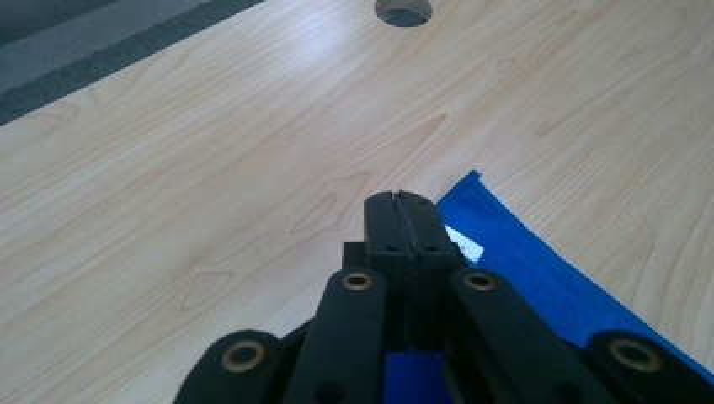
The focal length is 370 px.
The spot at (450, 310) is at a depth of 2.9 inches.
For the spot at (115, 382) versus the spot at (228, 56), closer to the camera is the spot at (115, 382).
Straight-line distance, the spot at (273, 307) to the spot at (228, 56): 7.7 inches.
